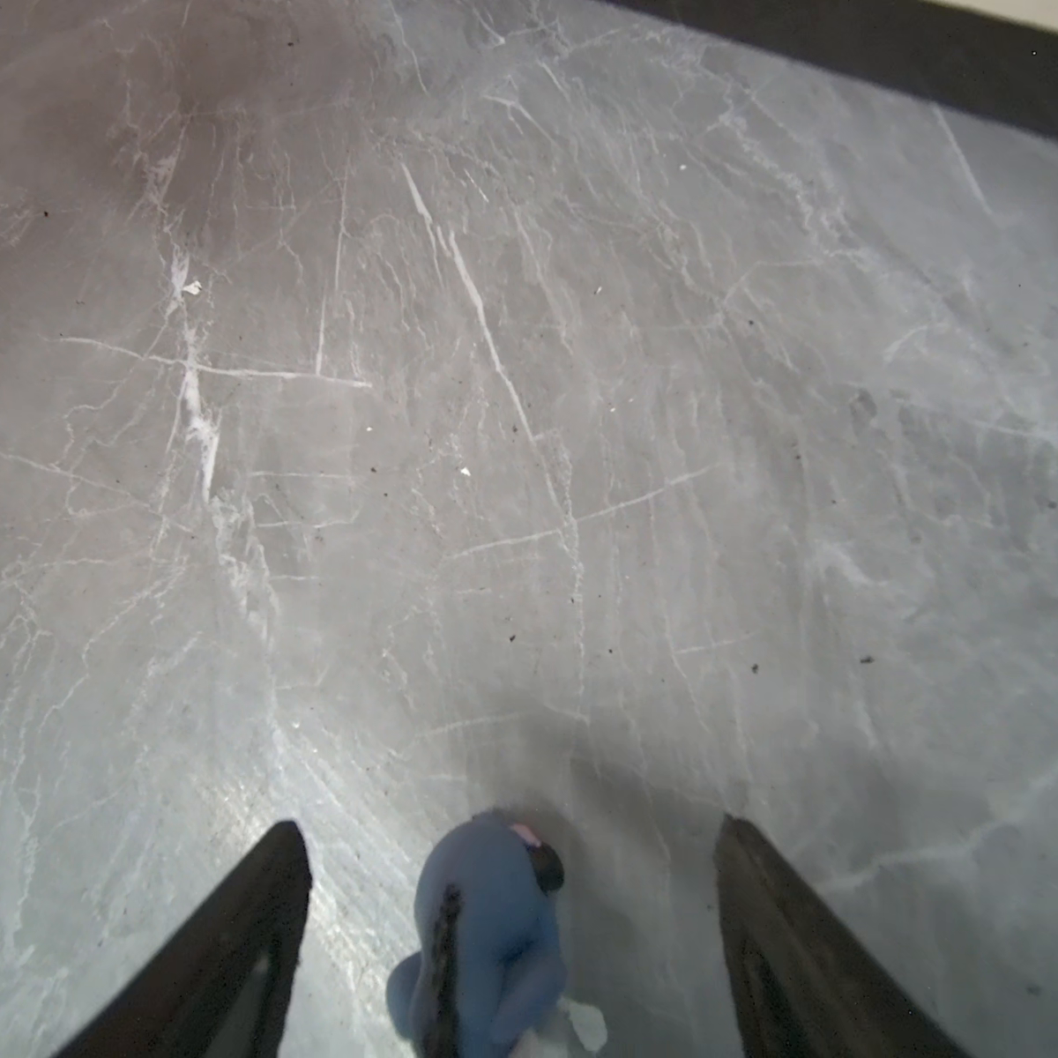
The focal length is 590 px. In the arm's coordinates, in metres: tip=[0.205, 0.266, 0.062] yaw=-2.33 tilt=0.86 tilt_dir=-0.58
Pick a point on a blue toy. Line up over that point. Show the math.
Blue toy: at (479, 986)
Going straight down, the gripper lands at: (558, 828)
Offset right in the image ≈ -0.010 m
Offset up in the image ≈ -0.022 m
Image right, in the arm's axes = (cos(yaw), sin(yaw)) = (cos(-2.33), sin(-2.33)) = (-0.688, -0.725)
Image up, in the arm's axes = (-sin(yaw), cos(yaw)) = (0.725, -0.688)
Move = offset right × image right + offset up × image up = -0.010 × (-0.688, -0.725) + (-0.022) × (0.725, -0.688) = (-0.009, 0.022) m
New position = tip + move = (0.205, 0.266) + (-0.009, 0.022) = (0.196, 0.288) m
Distance to move = √((-0.009)² + 0.022²) = 0.024 m
Lined up already (within 0.02 m)? 0.024 ≥ 0.02, so no
